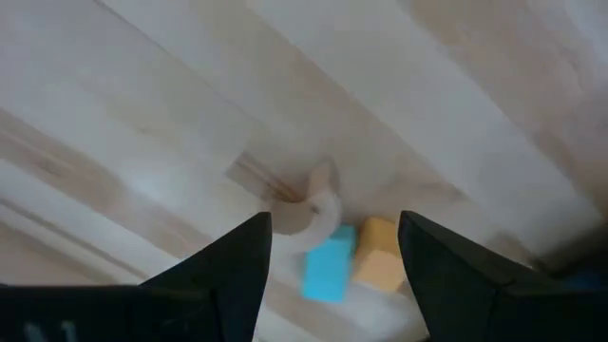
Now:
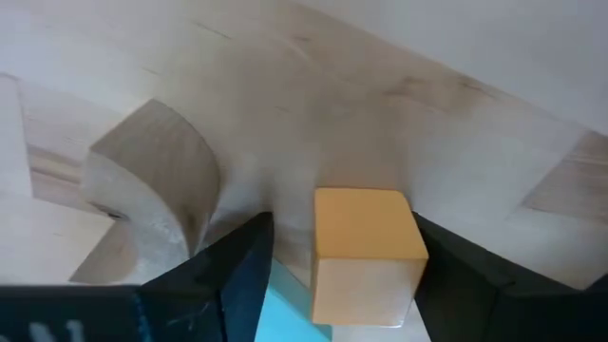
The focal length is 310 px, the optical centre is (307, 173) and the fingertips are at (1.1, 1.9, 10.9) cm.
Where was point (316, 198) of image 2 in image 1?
[371, 221]
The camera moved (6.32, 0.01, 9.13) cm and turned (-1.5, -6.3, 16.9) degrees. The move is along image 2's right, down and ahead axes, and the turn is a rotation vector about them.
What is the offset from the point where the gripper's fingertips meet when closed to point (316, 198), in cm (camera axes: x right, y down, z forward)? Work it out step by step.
Match in image 1: (371, 221)
Lens distortion: small
Without the rotation = (371, 221) rotated by (1.5, 6.3, -16.9) degrees = (417, 188)
Parallax in x = 417 - 316 = 101 px
Pixels from centre = 417 - 307 = 110 px
Depth = (focal length · move right - pixels from centre · move ahead) / parallax = (310 · 6.32 - 110 · 9.13) / 101 = (1959.2 - 1004.3) / 101 = 954.9 / 101 = 9.5 cm
Right of the camera = (x - centre x) · depth / focal length = (316 - 307) · 9.5 / 310 = 0.3 cm
Down from the camera = (y - centre y) · depth / focal length = (198 - 173) · 9.5 / 310 = 0.8 cm
Offset = (right, down, depth) - fingertips = (0.3, 0.8, 9.5) - (1.1, 1.9, 10.9) = (-0.8, -1.1, -1.4) cm
Between the fingers? maybe
